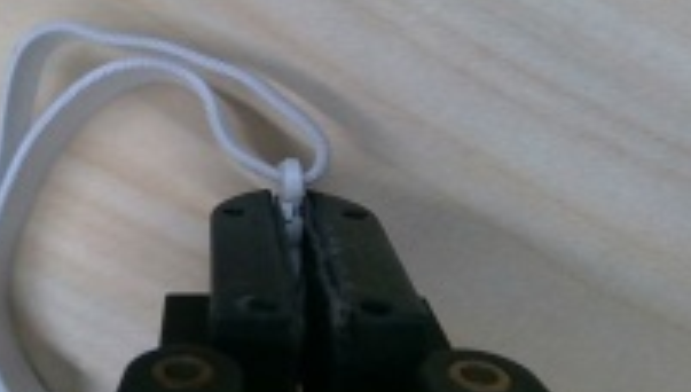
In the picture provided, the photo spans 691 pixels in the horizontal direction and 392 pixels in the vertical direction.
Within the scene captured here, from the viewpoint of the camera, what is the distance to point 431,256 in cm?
12.1

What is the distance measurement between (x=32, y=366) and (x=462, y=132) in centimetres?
7.8

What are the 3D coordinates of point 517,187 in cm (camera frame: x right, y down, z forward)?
(2.6, -0.1, 12.2)

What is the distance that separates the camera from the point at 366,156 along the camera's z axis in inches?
4.73

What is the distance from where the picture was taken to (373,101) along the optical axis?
12.0cm

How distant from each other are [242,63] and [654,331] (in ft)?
0.25

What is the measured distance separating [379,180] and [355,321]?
49mm

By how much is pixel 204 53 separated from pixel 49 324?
50mm

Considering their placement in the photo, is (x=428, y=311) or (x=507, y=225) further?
(x=507, y=225)

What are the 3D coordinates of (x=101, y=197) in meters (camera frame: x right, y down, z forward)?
(-0.039, 0.000, 0.116)

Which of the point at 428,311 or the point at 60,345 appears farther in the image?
the point at 60,345

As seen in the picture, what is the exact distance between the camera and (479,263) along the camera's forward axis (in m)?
0.12

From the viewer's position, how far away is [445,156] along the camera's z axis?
121 mm

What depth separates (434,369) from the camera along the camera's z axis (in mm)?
73

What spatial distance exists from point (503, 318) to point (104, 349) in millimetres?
63

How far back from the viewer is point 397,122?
0.396ft

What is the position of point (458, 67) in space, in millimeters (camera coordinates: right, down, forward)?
(17, -20, 122)

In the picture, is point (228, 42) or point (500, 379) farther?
point (228, 42)

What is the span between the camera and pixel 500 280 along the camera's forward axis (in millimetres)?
122

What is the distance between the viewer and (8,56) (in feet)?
0.38
